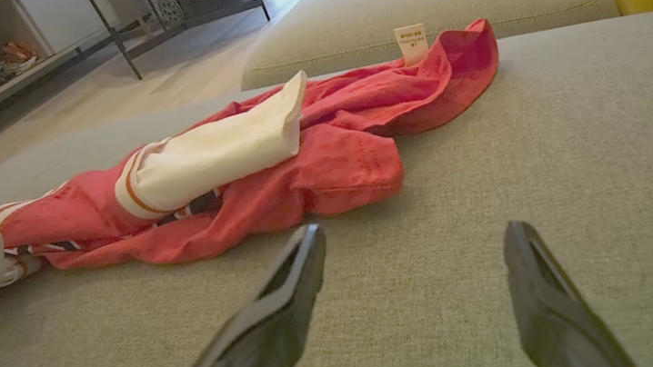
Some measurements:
Is the garment at column 334, row 163 nearer the camera than the point at column 105, row 103, or is it the reverse?
Answer: garment at column 334, row 163
Can you tell me which is farther away, the point at column 235, row 55 or the point at column 357, row 213?
Answer: point at column 235, row 55
Of the two, the point at column 95, row 297 and the point at column 554, row 147, which is closest to the camera?
Answer: point at column 554, row 147
depth of the point at column 554, row 203
I need it in centimeters.
Answer: 19.3
Looking at this photo, what's the depth of the point at column 609, row 360, in centimeters?
Answer: 6.0
What is the Euclidean distance between the point at column 357, row 213 and the garment at column 334, row 163, in centimeters?
Answer: 3.2
Measure the straight-line distance from the point at column 609, row 360 to the point at column 235, row 55. I need it in centimeters.
Answer: 216.3
how far away is the point at column 554, row 147 from the point at column 554, row 203
I need it in centimeters.
Answer: 4.3
